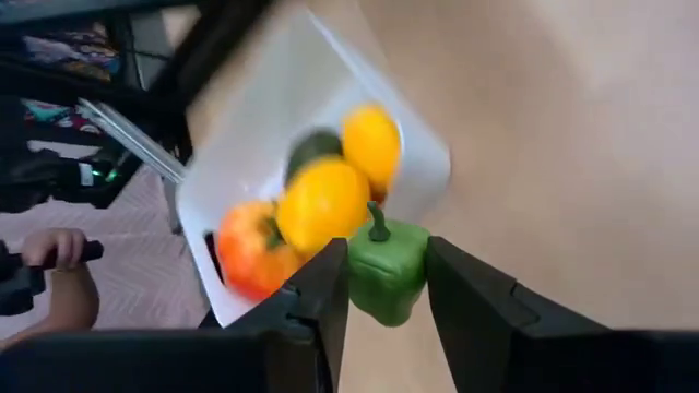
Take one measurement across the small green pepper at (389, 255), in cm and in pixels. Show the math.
True size ≈ 3.1 cm
Edge pixels: (363, 310), (406, 223)
Apparent size = sqrt((406 - 363)^2 + (310 - 223)^2) = 97 px
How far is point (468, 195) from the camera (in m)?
0.225
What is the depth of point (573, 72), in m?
0.192
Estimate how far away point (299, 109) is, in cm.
30.9
